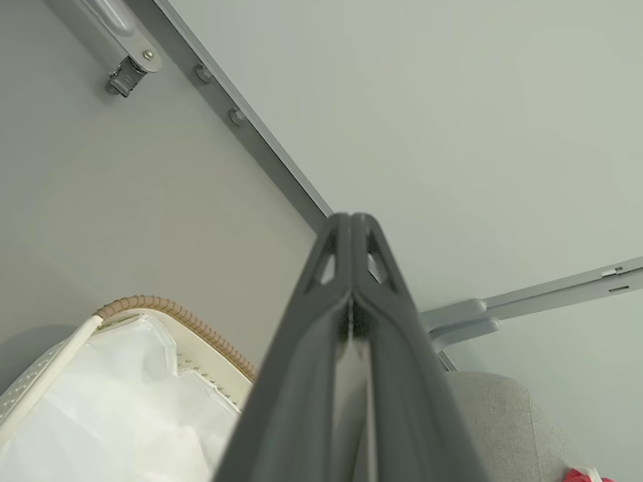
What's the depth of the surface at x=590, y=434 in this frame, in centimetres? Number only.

116

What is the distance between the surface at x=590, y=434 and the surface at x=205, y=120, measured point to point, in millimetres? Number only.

1267

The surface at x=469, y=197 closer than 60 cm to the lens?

No

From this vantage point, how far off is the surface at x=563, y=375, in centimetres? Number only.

105

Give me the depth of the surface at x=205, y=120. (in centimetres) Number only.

82

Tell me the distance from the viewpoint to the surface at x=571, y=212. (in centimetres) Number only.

77

